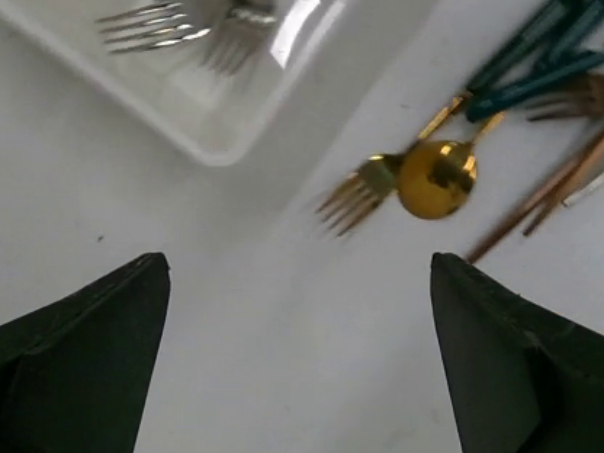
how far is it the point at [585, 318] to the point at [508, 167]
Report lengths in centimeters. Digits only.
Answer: 9.4
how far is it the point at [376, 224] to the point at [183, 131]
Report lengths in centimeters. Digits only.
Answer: 12.7
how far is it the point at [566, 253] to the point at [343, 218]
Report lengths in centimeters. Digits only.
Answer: 12.6
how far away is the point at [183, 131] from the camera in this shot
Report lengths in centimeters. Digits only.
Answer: 25.2
